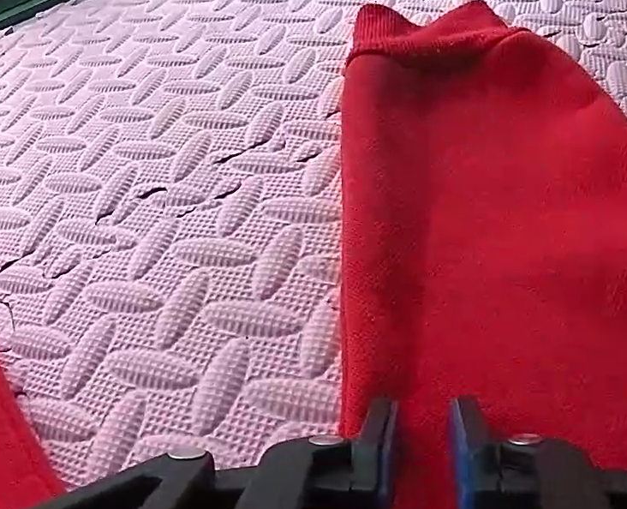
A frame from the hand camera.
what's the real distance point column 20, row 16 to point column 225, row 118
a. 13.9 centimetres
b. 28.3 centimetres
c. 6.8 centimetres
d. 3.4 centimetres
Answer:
b. 28.3 centimetres
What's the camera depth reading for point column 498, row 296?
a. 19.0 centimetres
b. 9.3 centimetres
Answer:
a. 19.0 centimetres
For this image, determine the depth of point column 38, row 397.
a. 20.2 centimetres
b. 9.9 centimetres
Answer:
a. 20.2 centimetres
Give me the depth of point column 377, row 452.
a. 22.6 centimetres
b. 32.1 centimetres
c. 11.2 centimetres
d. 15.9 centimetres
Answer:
c. 11.2 centimetres
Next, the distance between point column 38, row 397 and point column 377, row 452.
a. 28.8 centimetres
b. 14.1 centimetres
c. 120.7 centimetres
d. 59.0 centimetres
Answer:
b. 14.1 centimetres
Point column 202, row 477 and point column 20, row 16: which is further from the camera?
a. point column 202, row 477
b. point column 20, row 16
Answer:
b. point column 20, row 16
